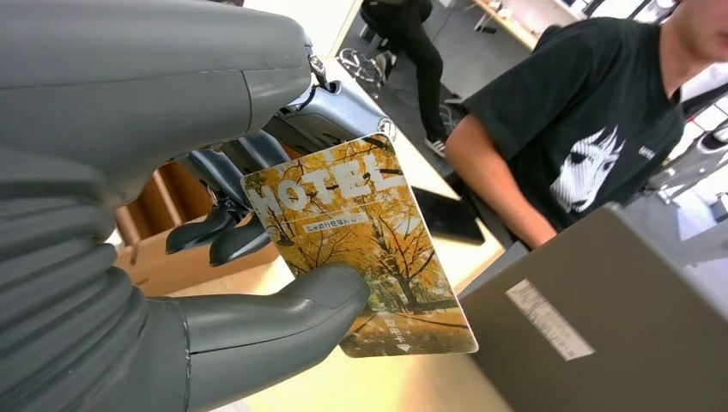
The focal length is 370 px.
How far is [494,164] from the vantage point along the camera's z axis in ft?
2.21

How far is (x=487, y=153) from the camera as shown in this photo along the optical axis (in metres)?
0.67

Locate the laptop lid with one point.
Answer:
(609,318)

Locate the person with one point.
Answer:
(591, 129)

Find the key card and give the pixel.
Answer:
(364, 240)

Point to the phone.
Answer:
(447, 215)

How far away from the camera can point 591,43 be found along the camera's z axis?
577 millimetres
